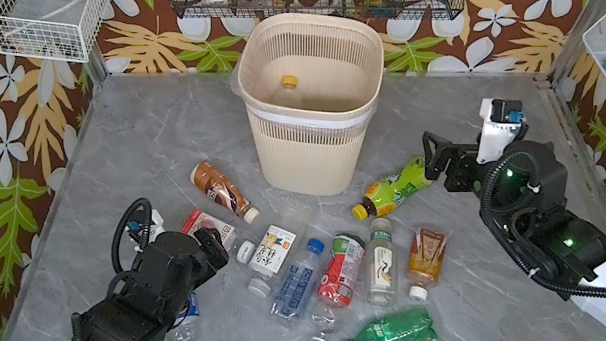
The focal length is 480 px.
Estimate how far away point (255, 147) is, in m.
0.934
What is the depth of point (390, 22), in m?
1.131
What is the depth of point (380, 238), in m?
0.913
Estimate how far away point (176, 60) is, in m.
1.231
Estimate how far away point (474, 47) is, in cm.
119.7
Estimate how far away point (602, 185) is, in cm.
108.3
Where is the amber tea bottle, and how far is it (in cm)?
(427, 247), 87.6 cm
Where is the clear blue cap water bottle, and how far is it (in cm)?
(292, 297), 82.1 cm
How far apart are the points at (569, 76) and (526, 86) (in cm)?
11.2
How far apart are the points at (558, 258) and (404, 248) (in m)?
0.420
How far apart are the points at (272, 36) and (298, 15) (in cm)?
6.7
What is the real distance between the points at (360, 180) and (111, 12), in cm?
69.4
